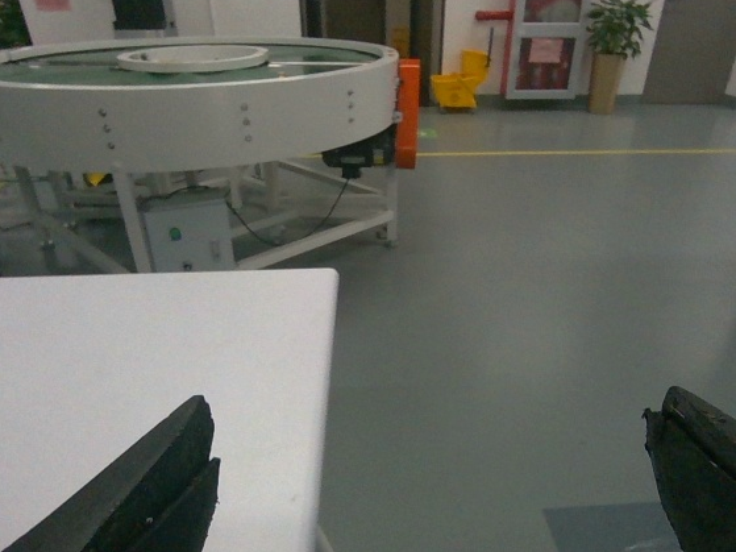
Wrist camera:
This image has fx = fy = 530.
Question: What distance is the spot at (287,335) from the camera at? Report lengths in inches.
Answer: Approximately 22.3 in.

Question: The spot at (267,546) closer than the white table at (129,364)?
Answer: Yep.

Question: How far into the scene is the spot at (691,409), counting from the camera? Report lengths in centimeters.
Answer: Approximately 9.0 cm.

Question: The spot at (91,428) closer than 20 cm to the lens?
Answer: Nope.

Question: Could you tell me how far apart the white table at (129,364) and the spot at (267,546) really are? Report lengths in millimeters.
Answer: Approximately 270 mm.

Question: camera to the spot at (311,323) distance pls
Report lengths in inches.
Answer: Approximately 23.1 in.

